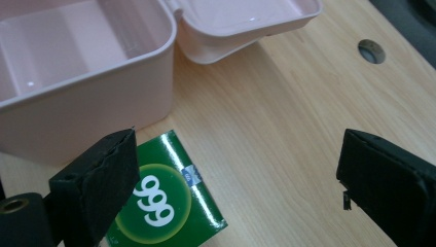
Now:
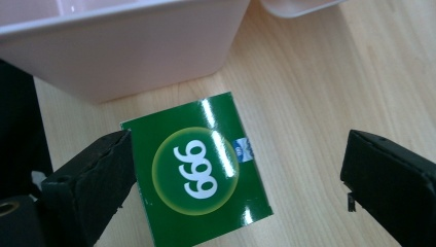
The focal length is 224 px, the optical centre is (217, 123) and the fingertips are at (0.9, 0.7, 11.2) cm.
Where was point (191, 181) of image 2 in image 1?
[150, 212]
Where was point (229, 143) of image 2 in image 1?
[179, 172]
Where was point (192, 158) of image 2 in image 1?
[148, 191]
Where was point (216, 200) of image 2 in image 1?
[175, 223]
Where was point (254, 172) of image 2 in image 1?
[205, 192]
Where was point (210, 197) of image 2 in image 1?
[169, 222]
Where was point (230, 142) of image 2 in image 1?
[180, 171]
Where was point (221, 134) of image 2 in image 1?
[171, 165]
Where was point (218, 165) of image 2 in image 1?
[172, 192]
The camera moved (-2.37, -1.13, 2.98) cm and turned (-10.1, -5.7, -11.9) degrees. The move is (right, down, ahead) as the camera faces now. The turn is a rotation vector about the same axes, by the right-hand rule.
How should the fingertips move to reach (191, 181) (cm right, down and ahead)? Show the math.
In image 1: (150, 212)
Lens distortion: small
Without the rotation = (150, 212) rotated by (10.1, 5.7, 11.9) degrees = (164, 155)
Disparity in x = 164 − 191 = -27 px
Pixels from centre = 164 − 217 = -53 px
Depth = (focal length × move right − pixels from centre × move ahead) ÷ disparity = (224 × (-2.37) − (-53) × 2.98) ÷ (-27) = (-530.88 − (-157.94)) ÷ (-27) = -372.94 ÷ (-27) = 13.8 cm
Right of the camera = (x − centre x) × depth ÷ focal length = (191 − 217) × 13.8 ÷ 224 = -1.6 cm
Down from the camera = (y − centre y) × depth ÷ focal length = (181 − 123) × 13.8 ÷ 224 = 3.6 cm
Offset = (right, down, depth) − fingertips = (-1.6, 3.6, 13.8) − (0.9, 0.7, 11.2) = (-2.5, 2.9, 2.6) cm
Would closing now pinch that exact spot? no
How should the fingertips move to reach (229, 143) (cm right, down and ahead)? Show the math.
In image 1: (179, 172)
Lens distortion: small
Without the rotation = (179, 172) rotated by (10.1, 5.7, 11.9) degrees = (197, 125)
Disparity in x = 197 − 229 = -32 px
Pixels from centre = 197 − 217 = -20 px
Depth = (focal length × move right − pixels from centre × move ahead) ÷ disparity = (224 × (-2.37) − (-20) × 2.98) ÷ (-32) = (-530.88 − (-59.6)) ÷ (-32) = -471.28 ÷ (-32) = 14.7 cm
Right of the camera = (x − centre x) × depth ÷ focal length = (229 − 217) × 14.7 ÷ 224 = 0.8 cm
Down from the camera = (y − centre y) × depth ÷ focal length = (143 − 123) × 14.7 ÷ 224 = 1.3 cm
Offset = (right, down, depth) − fingertips = (0.8, 1.3, 14.7) − (0.9, 0.7, 11.2) = (-0.1, 0.6, 3.5) cm
Would closing now pinch that exact spot? no
